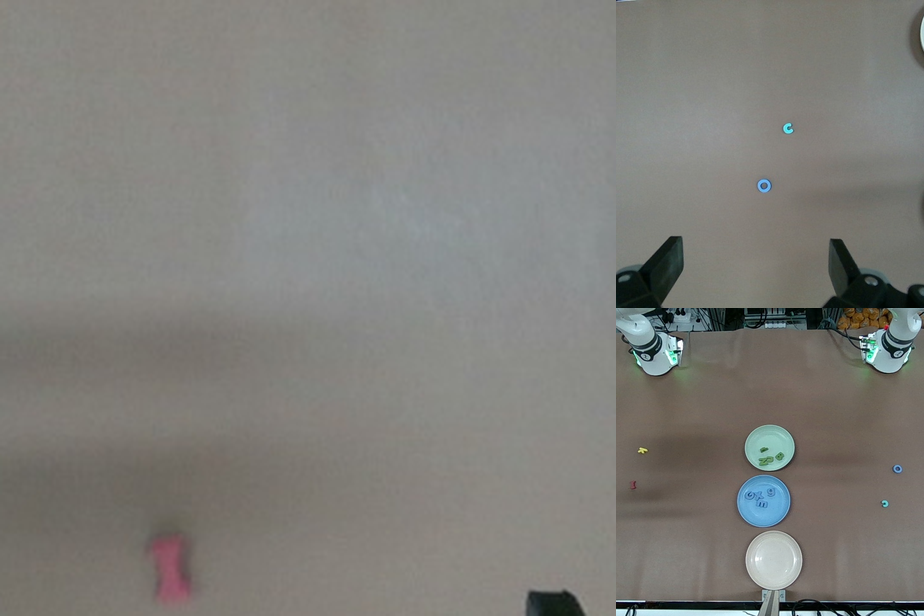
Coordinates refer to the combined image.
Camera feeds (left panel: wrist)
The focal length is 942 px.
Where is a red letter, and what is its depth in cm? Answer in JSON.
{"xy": [171, 565], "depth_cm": 47.4}
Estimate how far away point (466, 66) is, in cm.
48.9
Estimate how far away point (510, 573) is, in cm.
48.4
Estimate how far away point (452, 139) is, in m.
0.49
